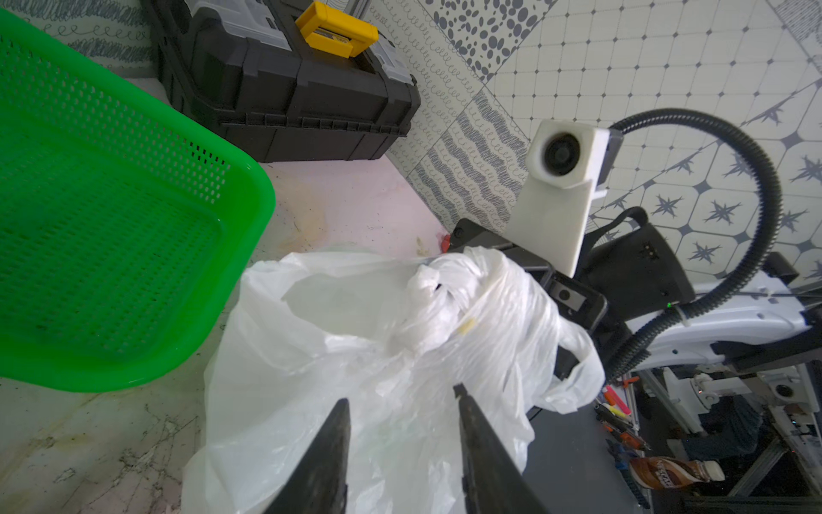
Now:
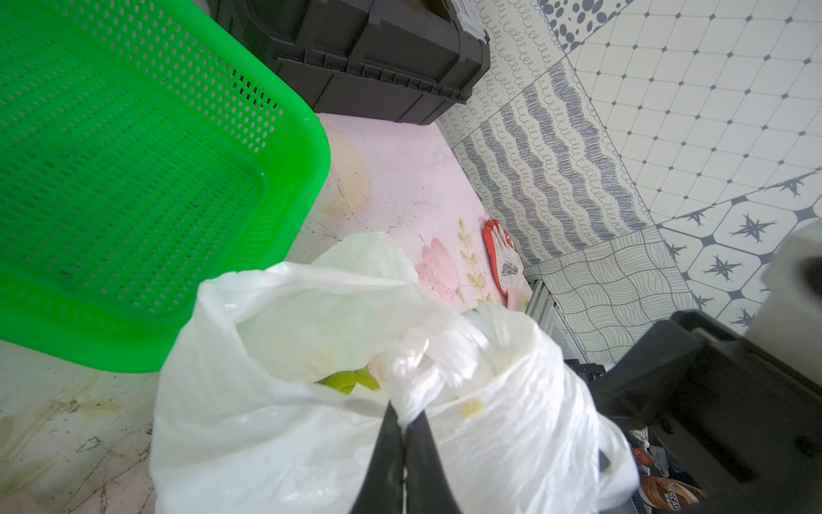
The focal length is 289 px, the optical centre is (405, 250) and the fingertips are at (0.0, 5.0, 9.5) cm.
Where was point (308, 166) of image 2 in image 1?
[255, 207]
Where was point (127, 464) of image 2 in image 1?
[101, 490]
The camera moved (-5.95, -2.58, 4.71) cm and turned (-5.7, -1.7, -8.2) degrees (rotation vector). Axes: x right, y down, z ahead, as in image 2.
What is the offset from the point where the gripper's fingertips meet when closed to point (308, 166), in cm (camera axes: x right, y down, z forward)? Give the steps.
Match in image 1: (255, 207)
Lens distortion: small
Without the rotation = (255, 207) rotated by (5.7, 1.7, 8.2) degrees = (272, 157)
Disparity in x = 272 - 308 = -36 px
Pixels from centre = 272 - 405 = -133 px
Depth = (focal length * move right - pixels from centre * move ahead) / disparity = (289 * (-5.95) - (-133) * 4.71) / (-36) = (-1719.55 - (-626.43)) / (-36) = -1093.12 / (-36) = 30.4 cm
Right of the camera ≈ -10.1 cm
Down from the camera ≈ -8.2 cm
Offset = (right, down, depth) - fingertips = (-10.1, -8.2, 30.4) - (0.0, 5.0, 9.5) = (-10.1, -13.2, 20.9) cm
Between the fingers? no
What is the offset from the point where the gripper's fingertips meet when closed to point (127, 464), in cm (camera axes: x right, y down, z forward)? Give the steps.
Match in image 1: (101, 490)
Lens distortion: small
Without the rotation = (101, 490) rotated by (5.7, 1.7, 8.2) degrees = (111, 399)
Disparity in y = 399 - 464 = -65 px
Pixels from centre = 399 - 250 = 149 px
Depth = (focal length * move down - pixels from centre * move ahead) / disparity = (289 * (-2.58) - 149 * 4.71) / (-65) = (-745.62 - 701.79) / (-65) = -1447.41 / (-65) = 22.3 cm
Right of the camera ≈ -21.5 cm
Down from the camera ≈ 15.6 cm
Offset = (right, down, depth) - fingertips = (-21.5, 15.6, 22.3) - (0.0, 5.0, 9.5) = (-21.5, 10.6, 12.8) cm
Between the fingers? no
